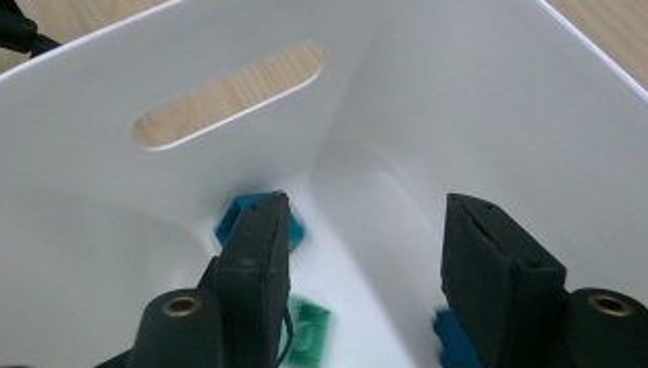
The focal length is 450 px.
Question: Could you check which is nearer to the camera, the blue brick near (453, 342) or point (466, 82)?
Answer: Point (466, 82)

Question: If you stretched a string from the blue brick near (453, 342) straight to point (412, 308), how long would it be? Roughly is fine. Don't use digits.
Answer: One inch

Question: which of point (304, 107) and point (82, 169) does the camera see from farther away
Answer: Point (304, 107)

Question: Say the depth of point (333, 34). Roughly is fine. Don't use digits.
Answer: Seven inches

Question: I'd like to know the distance between point (536, 134) and point (304, 107). Roughly is fine. Don't use digits.
Answer: Four inches

Question: Point (536, 134) — depth? Roughly is fine. Don't use digits.
Answer: Six inches

